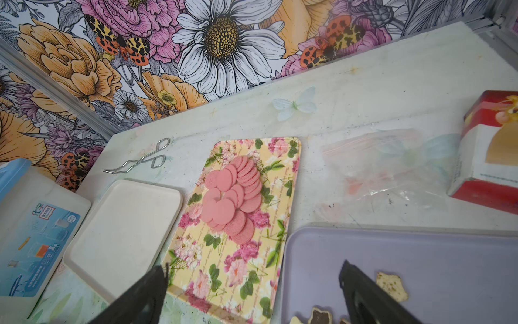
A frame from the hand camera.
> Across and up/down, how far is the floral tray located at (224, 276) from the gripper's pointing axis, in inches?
Left: 1.9 inches; down: 6.9 inches.
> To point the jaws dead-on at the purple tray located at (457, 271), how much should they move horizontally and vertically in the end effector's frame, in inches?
Right: 8.5 inches; down: 3.5 inches.
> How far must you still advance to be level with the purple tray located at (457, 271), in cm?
Around 6.7 centimeters.
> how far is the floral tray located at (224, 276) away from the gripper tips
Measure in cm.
Around 21.9 centimeters.
